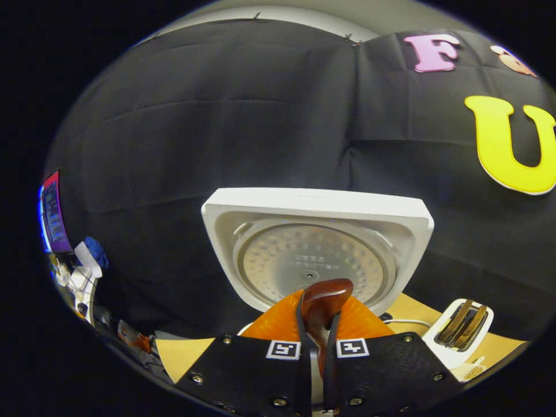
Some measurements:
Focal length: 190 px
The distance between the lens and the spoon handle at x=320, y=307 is 89 mm.
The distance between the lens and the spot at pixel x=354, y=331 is 73 mm.
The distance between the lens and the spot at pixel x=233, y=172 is 608 mm.
